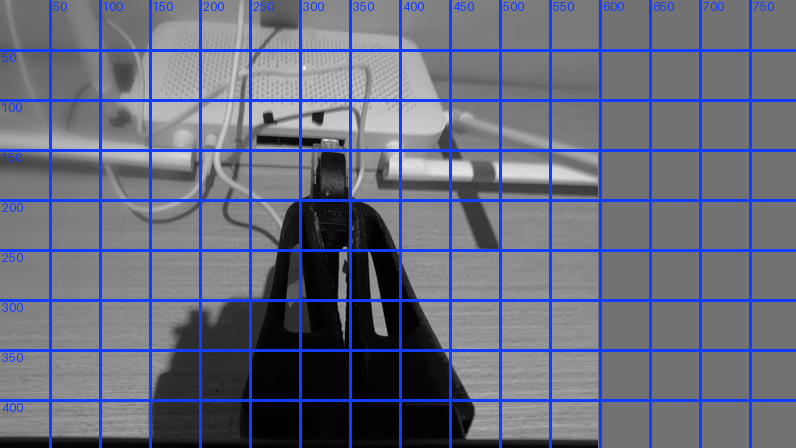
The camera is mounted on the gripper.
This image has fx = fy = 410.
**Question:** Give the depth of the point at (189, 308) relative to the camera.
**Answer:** Approximately 21.4 centimetres

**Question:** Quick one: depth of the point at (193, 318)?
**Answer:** Approximately 21.0 centimetres

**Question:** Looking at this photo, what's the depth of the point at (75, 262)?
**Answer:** Approximately 22.9 centimetres

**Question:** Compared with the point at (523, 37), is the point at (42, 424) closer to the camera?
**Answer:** Yep

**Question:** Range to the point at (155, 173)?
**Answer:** Approximately 26.8 centimetres

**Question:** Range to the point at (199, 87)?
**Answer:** Approximately 27.5 centimetres

